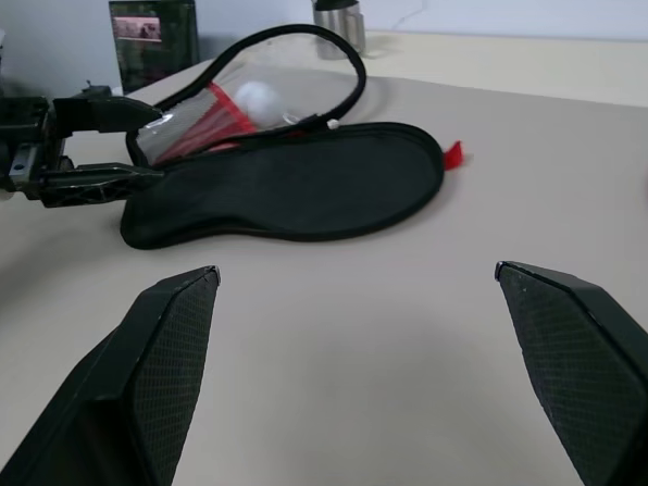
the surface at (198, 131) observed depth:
439 mm.
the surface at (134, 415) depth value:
60 mm.
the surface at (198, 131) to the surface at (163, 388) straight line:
409 mm.
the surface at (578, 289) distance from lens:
78 mm.
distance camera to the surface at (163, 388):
69 mm.
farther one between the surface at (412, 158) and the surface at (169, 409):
The surface at (412, 158).
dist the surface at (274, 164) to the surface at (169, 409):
323 mm.
